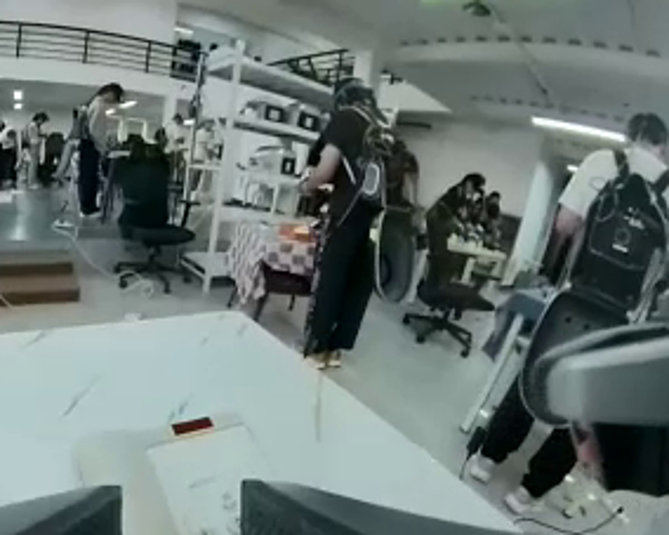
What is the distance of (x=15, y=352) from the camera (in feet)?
1.138

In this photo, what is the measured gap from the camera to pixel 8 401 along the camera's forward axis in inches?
10.49

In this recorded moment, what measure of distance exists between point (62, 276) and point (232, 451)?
2608 millimetres

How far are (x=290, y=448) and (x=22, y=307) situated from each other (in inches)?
92.36

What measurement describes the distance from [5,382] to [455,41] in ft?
16.769

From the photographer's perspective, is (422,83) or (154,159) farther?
(422,83)

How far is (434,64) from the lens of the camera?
4594 mm

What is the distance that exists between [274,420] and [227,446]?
0.156 metres

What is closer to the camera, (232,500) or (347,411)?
(232,500)

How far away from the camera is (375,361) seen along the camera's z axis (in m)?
2.523

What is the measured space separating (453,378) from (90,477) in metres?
2.746

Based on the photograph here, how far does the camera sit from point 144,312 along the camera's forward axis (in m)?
2.206

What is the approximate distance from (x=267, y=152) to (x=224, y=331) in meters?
2.945

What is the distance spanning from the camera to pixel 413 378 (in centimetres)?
245.4

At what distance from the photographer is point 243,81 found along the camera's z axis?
301.9cm

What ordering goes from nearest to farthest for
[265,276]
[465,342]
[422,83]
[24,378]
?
[24,378]
[265,276]
[465,342]
[422,83]

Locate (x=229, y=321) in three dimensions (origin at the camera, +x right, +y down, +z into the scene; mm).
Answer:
(-197, 104, 666)

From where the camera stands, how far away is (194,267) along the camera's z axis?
303.7cm

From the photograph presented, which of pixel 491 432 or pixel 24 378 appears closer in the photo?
pixel 24 378

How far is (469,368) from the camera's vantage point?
290.4 centimetres

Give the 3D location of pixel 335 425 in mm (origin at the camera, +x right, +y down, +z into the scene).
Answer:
(11, 205, 456)

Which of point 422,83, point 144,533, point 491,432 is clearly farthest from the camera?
point 422,83

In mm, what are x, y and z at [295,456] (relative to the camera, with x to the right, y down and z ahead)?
(-32, 213, 376)
